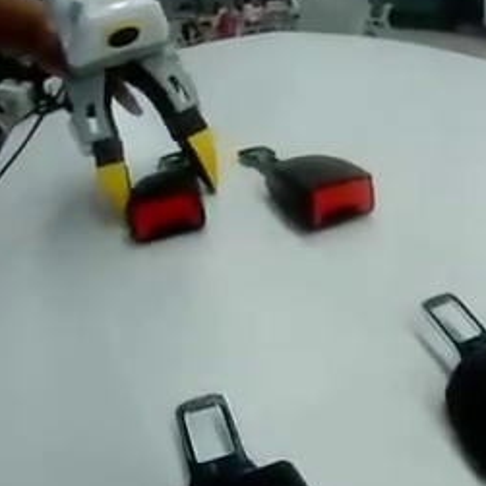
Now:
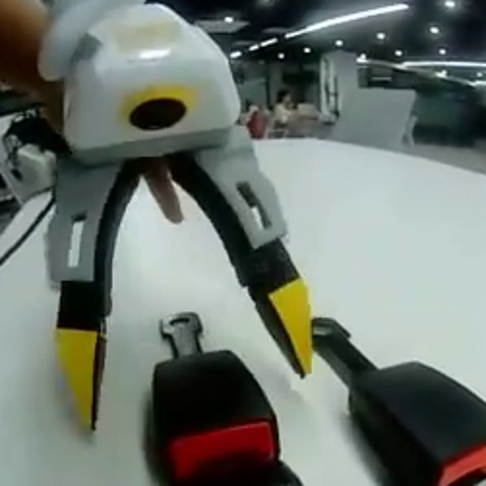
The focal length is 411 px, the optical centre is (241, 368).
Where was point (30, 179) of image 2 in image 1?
[11, 109]
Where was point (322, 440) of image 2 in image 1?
[241, 216]
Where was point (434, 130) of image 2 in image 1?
[413, 16]
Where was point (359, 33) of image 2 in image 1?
out of view
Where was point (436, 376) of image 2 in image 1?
[320, 163]
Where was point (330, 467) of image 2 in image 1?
[244, 228]
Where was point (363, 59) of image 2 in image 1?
out of view
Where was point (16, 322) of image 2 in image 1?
[20, 205]
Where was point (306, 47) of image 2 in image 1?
out of view
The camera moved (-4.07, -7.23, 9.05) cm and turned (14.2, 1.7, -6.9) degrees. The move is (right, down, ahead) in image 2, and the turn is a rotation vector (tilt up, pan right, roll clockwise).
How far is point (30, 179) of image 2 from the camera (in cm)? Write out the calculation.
In image 1: (11, 109)
Lens distortion: too large to triangulate
Depth by eye ≈ 87.7 cm
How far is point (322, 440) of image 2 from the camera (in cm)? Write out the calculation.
In image 1: (241, 216)
Lens distortion: too large to triangulate
Depth by eye ≈ 20.1 cm
